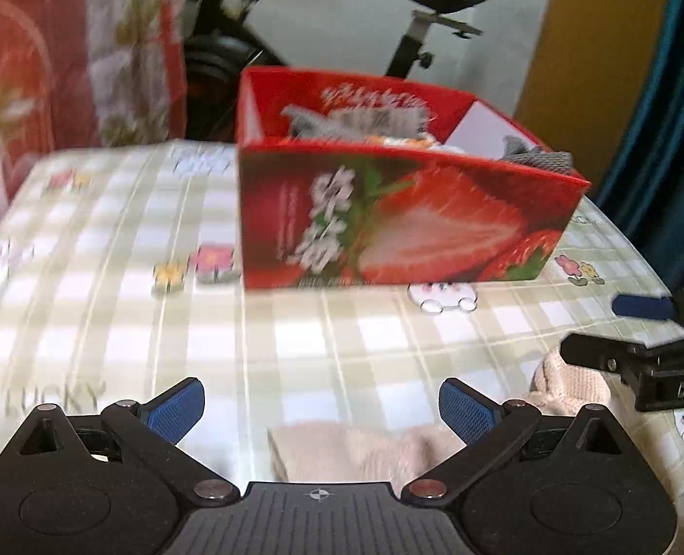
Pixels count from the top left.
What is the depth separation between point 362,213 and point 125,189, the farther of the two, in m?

It's 0.117 m farther away.

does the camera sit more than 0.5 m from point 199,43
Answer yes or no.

yes

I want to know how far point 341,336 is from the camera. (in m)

Depth: 0.275 m.

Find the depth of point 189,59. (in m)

It's 0.877 m away.

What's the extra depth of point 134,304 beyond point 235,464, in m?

About 0.069 m.

